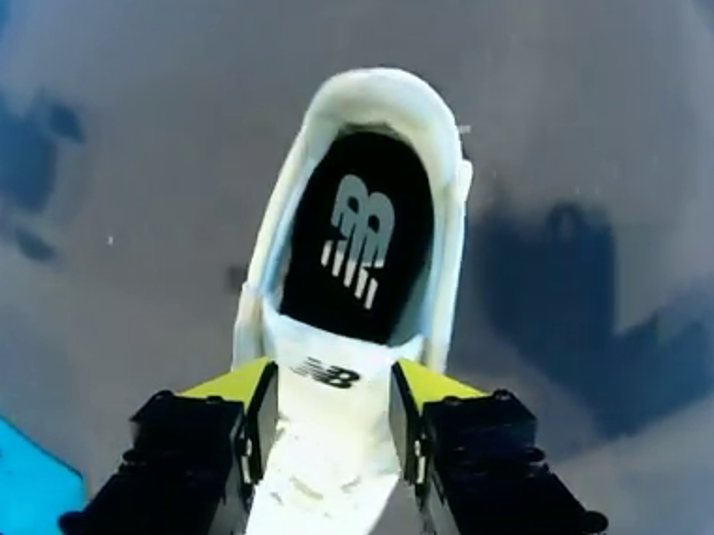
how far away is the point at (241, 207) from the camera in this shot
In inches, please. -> Its depth is about 8.9 inches.
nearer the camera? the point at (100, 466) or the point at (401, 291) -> The point at (401, 291) is closer to the camera.
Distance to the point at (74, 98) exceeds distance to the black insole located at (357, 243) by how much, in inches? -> 1.6 inches behind.
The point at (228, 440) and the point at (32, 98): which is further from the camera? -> The point at (32, 98), by depth.
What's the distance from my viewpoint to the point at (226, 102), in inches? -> Somewhere near 8.6 inches.
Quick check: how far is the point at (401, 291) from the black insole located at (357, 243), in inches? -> My estimate is 1.2 inches.
